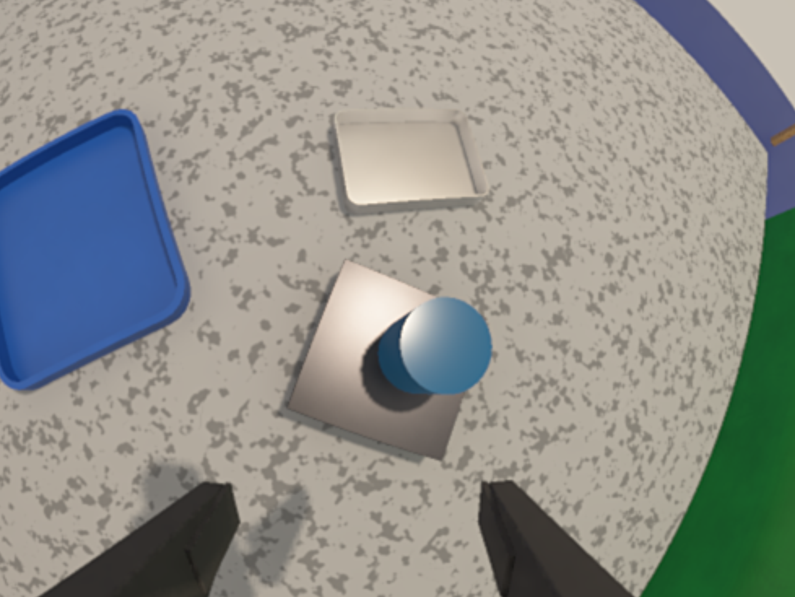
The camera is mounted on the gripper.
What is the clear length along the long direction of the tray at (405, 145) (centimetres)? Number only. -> 11
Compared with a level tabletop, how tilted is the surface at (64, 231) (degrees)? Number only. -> 0
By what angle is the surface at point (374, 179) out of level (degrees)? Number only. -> 0
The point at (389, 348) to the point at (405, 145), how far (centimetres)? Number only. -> 18
